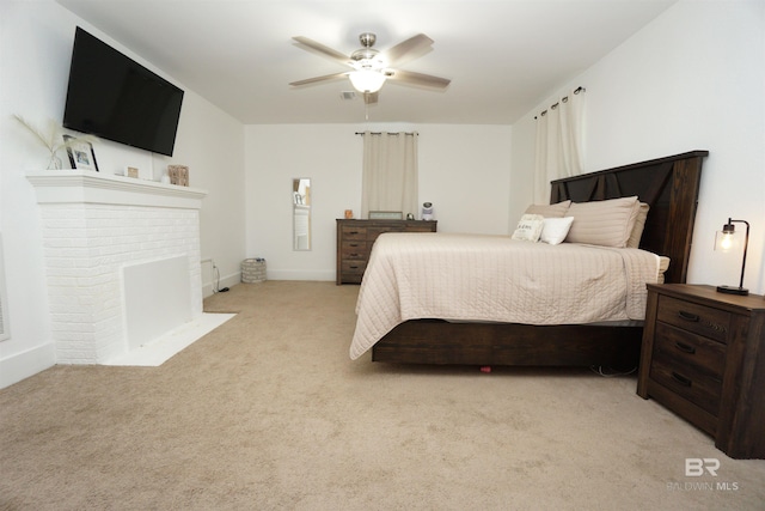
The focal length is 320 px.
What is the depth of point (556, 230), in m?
2.50
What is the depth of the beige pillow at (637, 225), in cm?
222.1
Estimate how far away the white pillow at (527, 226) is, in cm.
269.7
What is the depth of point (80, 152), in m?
2.27
